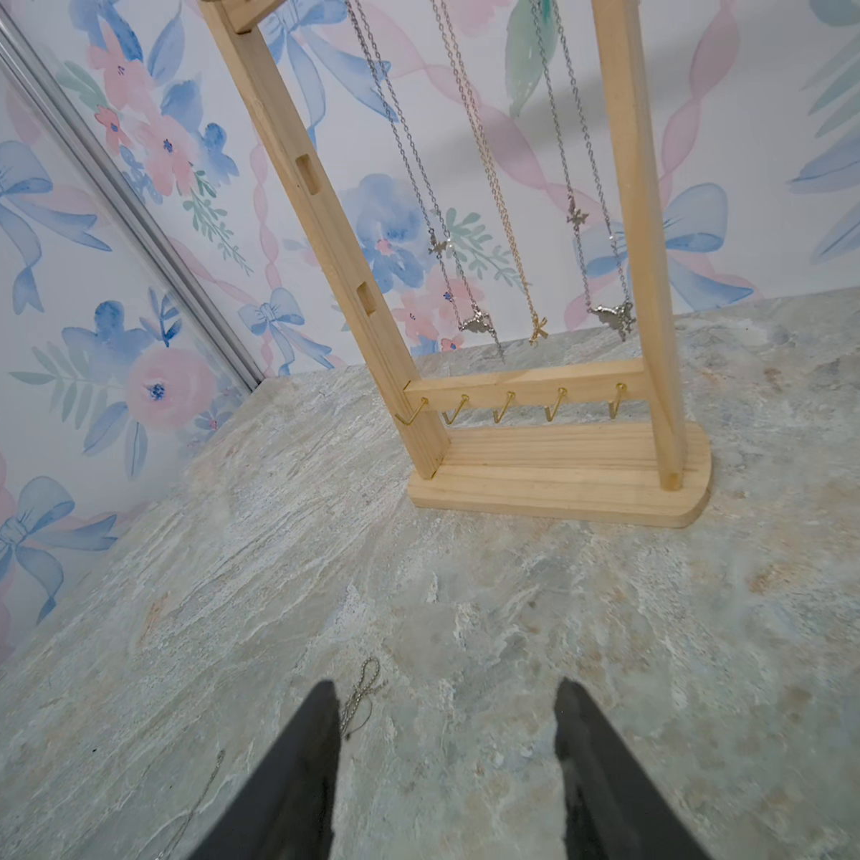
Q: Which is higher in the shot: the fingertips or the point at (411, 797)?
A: the fingertips
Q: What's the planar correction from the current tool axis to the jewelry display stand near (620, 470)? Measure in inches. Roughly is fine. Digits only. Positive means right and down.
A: (5, 4)
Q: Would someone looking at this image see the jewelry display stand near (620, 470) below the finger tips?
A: no
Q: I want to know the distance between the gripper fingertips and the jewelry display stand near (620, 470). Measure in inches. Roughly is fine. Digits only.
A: 12
